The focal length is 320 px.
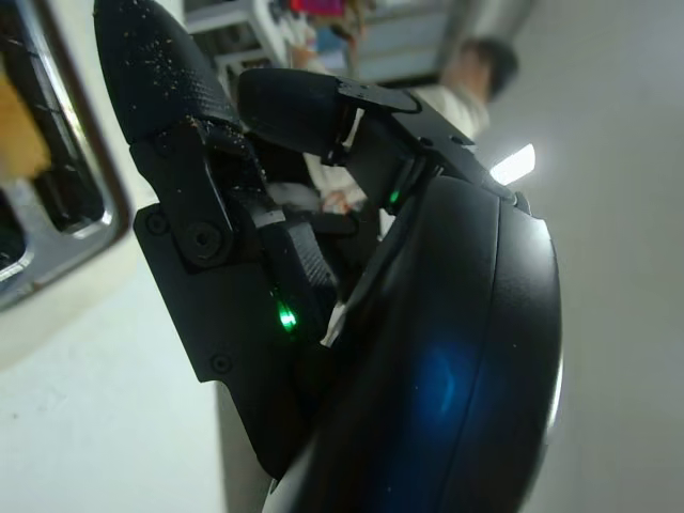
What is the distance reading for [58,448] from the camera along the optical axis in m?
0.254

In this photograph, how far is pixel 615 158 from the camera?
2.594 metres

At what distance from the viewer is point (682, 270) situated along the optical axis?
2.135m

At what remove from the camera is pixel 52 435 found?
0.251 m

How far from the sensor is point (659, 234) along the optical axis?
227.9cm

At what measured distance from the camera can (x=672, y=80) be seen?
7.509ft

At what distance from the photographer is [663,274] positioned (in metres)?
2.228
